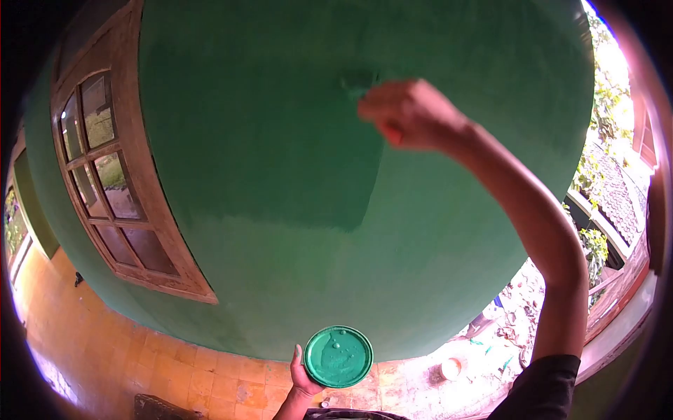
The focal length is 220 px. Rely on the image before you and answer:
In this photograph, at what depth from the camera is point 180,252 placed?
0.561 meters

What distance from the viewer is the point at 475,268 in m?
0.613

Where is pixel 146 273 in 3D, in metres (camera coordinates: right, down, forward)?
(-0.854, 0.242, 0.674)

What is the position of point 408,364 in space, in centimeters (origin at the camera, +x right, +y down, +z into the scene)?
(54.6, 105.8, 125.7)

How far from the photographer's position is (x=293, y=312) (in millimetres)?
770

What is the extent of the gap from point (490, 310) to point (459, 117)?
169.8 cm

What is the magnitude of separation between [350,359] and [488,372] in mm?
1642

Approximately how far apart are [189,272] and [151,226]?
219 millimetres

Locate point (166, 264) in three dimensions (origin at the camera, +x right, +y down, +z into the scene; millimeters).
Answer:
(-669, 174, 654)

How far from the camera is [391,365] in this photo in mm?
1265

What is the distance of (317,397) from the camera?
1.056 metres

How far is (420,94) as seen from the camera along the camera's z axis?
0.624 ft

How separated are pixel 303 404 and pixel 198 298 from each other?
618 millimetres

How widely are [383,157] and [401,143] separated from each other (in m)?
0.173

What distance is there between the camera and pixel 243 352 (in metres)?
1.198

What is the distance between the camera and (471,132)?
19.8cm

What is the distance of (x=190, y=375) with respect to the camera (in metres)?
0.964

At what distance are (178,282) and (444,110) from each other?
975 millimetres

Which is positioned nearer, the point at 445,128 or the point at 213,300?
the point at 445,128
